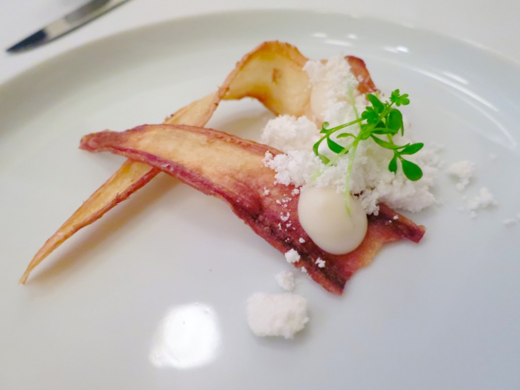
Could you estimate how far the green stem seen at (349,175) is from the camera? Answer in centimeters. 11.8 centimeters
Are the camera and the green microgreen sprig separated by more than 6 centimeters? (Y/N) Y
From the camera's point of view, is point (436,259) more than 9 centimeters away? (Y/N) Y
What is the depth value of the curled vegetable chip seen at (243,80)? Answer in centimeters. 15.3 centimeters
